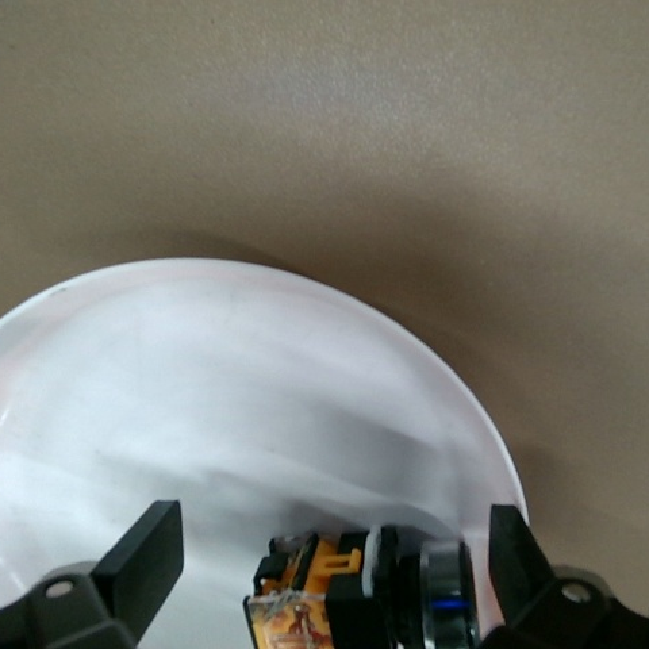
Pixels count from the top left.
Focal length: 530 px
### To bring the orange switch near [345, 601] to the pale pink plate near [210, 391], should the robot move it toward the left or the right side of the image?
left

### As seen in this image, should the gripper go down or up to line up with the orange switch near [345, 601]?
down

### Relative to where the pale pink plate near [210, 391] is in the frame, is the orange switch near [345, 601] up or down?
down

